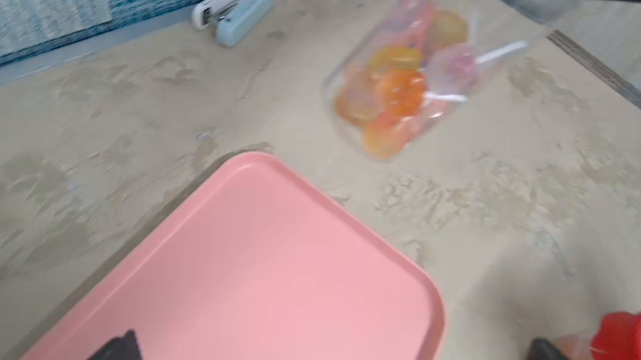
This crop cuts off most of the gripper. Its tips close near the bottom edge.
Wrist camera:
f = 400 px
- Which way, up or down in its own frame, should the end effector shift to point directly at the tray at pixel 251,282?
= down
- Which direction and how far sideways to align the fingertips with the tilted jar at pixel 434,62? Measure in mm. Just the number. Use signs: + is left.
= -46
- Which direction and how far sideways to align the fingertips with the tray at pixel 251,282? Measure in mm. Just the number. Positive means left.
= +62
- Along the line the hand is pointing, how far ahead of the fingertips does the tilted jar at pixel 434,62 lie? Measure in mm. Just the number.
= 110
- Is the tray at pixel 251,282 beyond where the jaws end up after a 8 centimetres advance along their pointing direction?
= Yes
